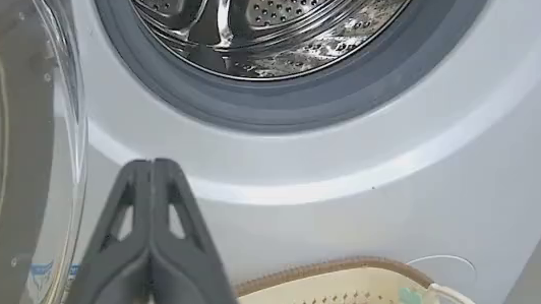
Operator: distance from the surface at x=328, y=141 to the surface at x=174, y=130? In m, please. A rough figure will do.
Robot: 0.16
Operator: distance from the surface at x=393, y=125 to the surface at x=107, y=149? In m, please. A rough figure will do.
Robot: 0.29
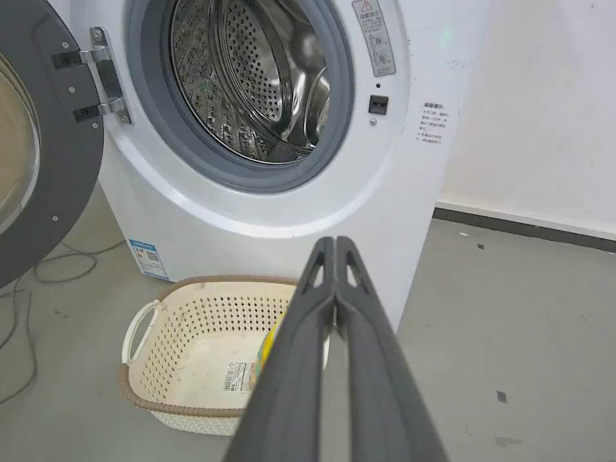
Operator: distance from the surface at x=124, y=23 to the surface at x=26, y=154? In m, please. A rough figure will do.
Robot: 0.22
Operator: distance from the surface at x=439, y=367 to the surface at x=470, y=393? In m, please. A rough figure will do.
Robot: 0.07
